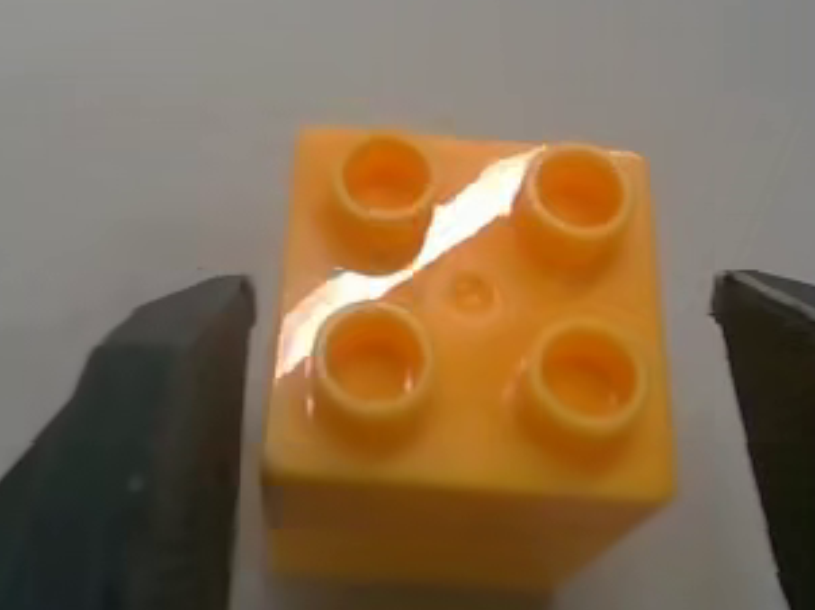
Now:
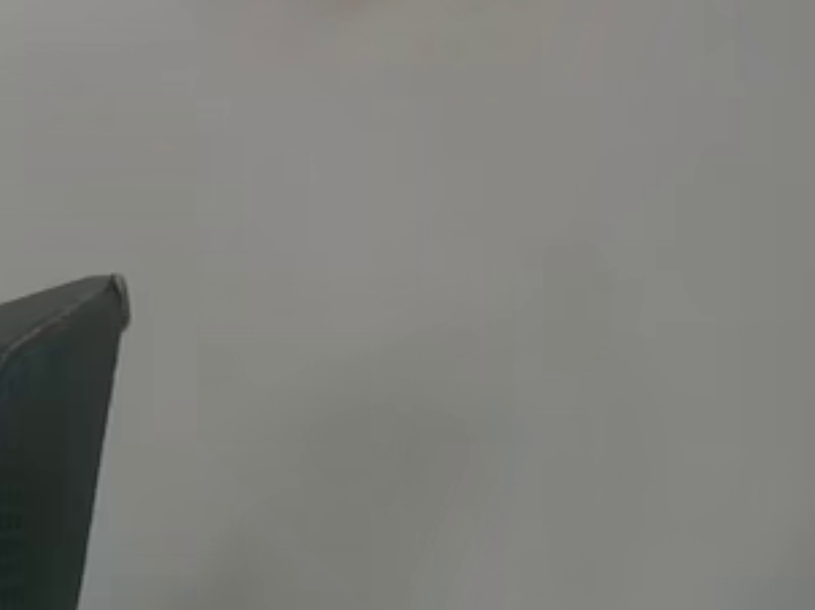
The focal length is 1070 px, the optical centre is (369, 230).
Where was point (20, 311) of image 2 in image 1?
on the gripper
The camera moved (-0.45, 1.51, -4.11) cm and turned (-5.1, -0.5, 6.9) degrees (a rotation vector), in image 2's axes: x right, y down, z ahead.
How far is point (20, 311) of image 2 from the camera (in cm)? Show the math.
Same point in image 1: it moves with the camera, so can't triangulate
Estimated depth ≈ 8.7 cm
